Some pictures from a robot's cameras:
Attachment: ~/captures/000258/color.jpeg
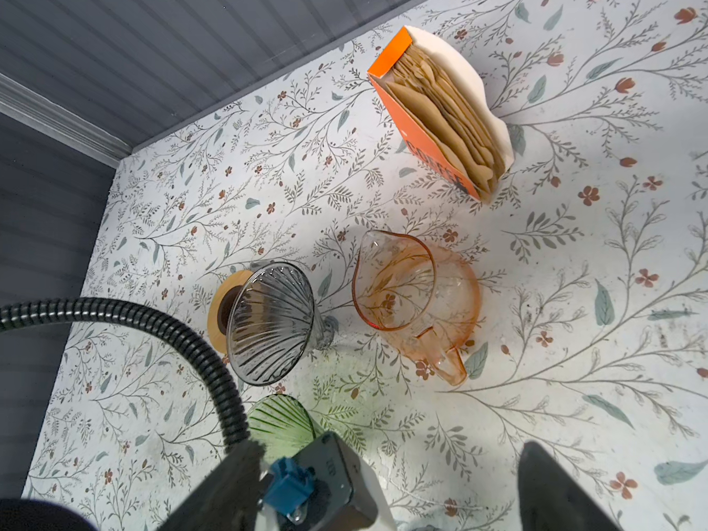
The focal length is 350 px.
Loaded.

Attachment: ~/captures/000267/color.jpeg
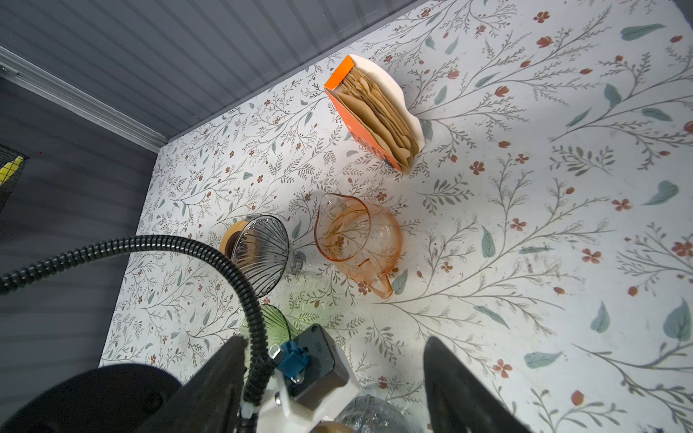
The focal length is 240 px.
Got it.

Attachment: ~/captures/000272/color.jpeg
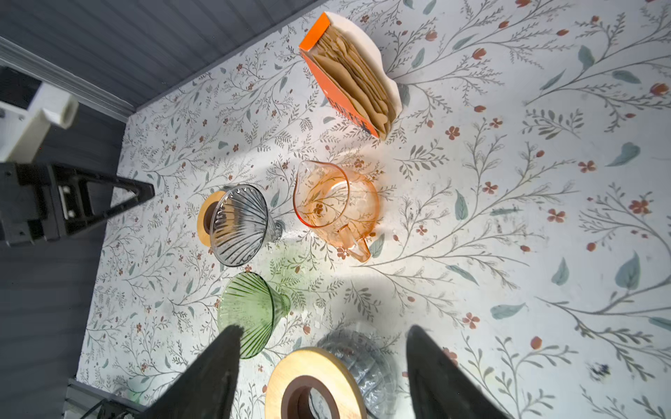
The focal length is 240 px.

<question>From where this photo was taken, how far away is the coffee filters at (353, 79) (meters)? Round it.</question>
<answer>The depth is 0.30 meters.</answer>
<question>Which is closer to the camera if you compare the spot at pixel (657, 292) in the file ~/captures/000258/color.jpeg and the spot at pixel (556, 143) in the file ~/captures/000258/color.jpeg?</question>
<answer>The spot at pixel (657, 292) in the file ~/captures/000258/color.jpeg is nearer the lens.</answer>
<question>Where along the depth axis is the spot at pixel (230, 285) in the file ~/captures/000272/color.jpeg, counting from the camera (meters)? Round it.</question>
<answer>0.32 meters, roughly.</answer>
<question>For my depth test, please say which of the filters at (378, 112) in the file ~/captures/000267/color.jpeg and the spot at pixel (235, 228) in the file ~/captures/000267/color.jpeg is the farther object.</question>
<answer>The spot at pixel (235, 228) in the file ~/captures/000267/color.jpeg is further.</answer>
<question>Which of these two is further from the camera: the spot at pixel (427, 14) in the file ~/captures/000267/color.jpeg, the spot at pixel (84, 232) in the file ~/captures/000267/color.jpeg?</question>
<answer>That's the spot at pixel (84, 232) in the file ~/captures/000267/color.jpeg.</answer>
